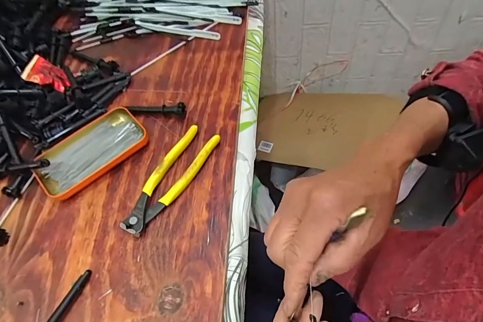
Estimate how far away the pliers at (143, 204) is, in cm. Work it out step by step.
Opposite edges: (216, 134), (135, 237)
Actual size across the view: about 16.5 cm
Size in the image = sqrt((216 - 135)^2 + (237 - 134)^2) = 131 px
Focal length: about 320 px
Depth = focal length * actual size / size in the image = 320 * 16.5 / 131 = 40.3 cm
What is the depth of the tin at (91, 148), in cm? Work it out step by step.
Opposite edges: (39, 185), (137, 120)
Actual size across the view: about 15.6 cm
Size in the image = sqrt((137 - 39)^2 + (185 - 120)^2) = 118 px
Depth = focal length * actual size / size in the image = 320 * 15.6 / 118 = 42.3 cm
